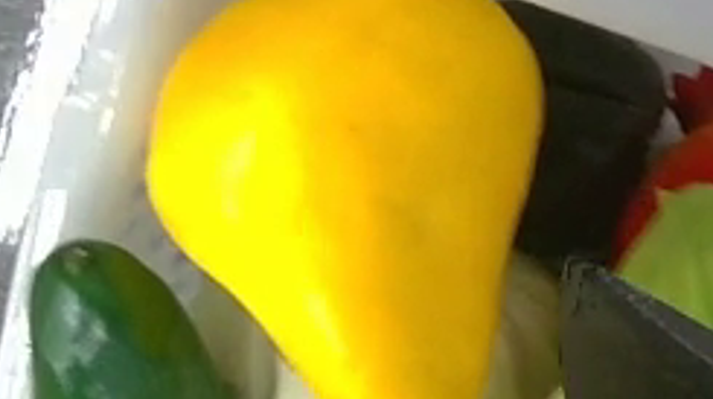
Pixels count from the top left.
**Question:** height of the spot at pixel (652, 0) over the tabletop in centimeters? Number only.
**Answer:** 13.8

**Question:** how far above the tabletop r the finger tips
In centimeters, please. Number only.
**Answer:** 19.8

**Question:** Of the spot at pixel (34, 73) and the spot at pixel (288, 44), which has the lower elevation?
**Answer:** spot at pixel (34, 73)

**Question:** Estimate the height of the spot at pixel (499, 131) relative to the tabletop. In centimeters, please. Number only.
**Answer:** 12.9

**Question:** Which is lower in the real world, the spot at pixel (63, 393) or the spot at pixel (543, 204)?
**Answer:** spot at pixel (543, 204)

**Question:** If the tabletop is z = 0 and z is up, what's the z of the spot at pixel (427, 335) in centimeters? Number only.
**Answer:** 14.5

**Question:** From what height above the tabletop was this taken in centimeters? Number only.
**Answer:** 33.1

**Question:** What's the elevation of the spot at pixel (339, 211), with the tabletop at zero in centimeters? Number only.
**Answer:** 14.9

